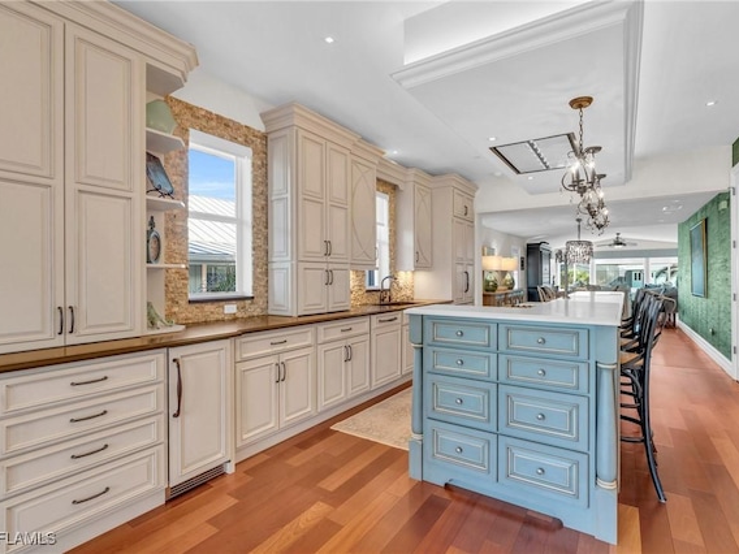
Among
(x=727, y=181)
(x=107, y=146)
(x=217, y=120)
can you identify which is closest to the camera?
(x=107, y=146)

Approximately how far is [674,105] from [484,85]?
2.34 metres

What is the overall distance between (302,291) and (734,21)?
3.63 meters

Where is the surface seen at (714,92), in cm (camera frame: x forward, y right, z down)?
(333, 310, -165)

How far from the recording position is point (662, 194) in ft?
16.6

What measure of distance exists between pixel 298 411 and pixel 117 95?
2483 millimetres

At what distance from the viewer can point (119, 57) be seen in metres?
2.25

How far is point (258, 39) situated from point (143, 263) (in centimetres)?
170

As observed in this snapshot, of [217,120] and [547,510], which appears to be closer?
[547,510]

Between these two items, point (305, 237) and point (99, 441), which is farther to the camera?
point (305, 237)

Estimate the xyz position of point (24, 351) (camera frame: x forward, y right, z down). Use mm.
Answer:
(1895, -1650, 358)

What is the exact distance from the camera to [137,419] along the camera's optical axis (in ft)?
6.80

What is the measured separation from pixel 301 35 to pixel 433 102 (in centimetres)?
106

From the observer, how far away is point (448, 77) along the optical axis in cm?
259

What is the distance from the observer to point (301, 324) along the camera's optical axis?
3.17 meters

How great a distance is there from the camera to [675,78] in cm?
310

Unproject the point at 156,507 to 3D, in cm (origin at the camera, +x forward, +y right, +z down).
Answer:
(218, -118, 129)

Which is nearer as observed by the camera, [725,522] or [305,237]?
[725,522]

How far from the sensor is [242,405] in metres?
2.70

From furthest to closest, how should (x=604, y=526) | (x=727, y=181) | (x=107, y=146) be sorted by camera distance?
(x=727, y=181) → (x=107, y=146) → (x=604, y=526)

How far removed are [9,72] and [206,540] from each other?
2.43 m

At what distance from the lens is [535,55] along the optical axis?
228 cm

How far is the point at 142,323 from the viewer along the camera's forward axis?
2.34 m
